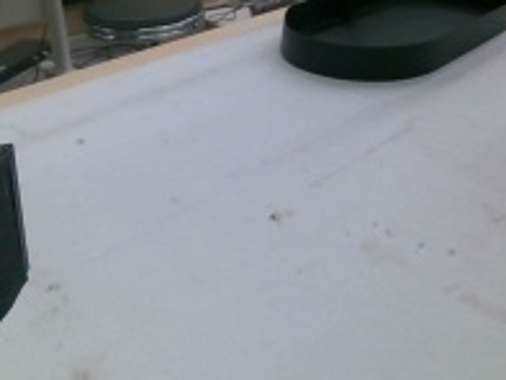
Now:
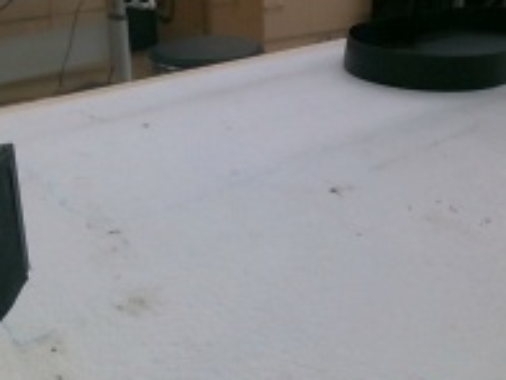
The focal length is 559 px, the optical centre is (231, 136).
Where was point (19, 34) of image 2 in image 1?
out of view
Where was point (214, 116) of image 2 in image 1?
[151, 126]
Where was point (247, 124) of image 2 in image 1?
[186, 134]
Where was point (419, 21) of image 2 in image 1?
out of view
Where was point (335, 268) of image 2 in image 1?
[276, 316]
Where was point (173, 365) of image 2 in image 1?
out of view
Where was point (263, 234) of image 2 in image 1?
[205, 279]
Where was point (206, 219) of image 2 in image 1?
[148, 263]
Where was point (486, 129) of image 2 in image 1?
[420, 128]
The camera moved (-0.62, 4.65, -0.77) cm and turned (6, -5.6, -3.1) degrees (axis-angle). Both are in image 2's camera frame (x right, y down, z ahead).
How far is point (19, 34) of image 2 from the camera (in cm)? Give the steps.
Same point in image 1: out of view, so can't triangulate
Depth by eye ≈ 188.3 cm
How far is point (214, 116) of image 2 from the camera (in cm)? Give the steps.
Same point in image 1: (151, 126)
Lens distortion: small
Without the rotation = (151, 126) rotated by (-6, 5.6, 3.1) degrees = (205, 182)
Parallax in y = 182 - 116 = 66 px
Pixels from centre = 182 - 136 = 46 px
Depth = (focal length × move down - pixels from centre × move ahead) / parallax = (559 × 4.65 - 46 × (-0.77)) / 66 = (2599.35 - (-35.42)) / 66 = 2634.77 / 66 = 39.9 cm
